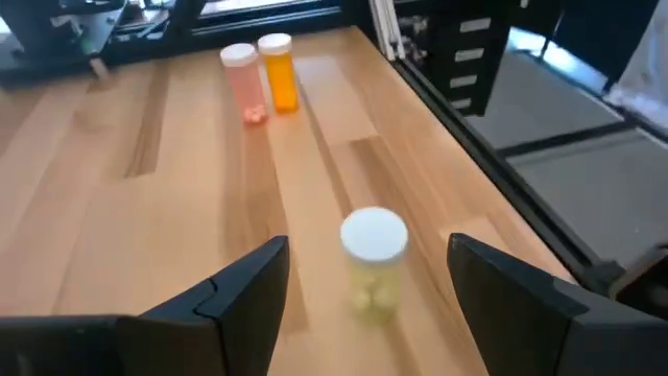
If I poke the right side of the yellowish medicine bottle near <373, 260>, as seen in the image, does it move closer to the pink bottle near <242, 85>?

Yes.

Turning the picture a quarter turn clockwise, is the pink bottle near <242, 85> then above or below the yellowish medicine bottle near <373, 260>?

Above.

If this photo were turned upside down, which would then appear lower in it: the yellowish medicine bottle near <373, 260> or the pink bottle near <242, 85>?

The pink bottle.

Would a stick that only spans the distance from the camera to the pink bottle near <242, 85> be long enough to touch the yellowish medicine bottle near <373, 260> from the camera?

Yes.

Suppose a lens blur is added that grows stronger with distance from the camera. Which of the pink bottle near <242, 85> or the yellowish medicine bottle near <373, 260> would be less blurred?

The yellowish medicine bottle.

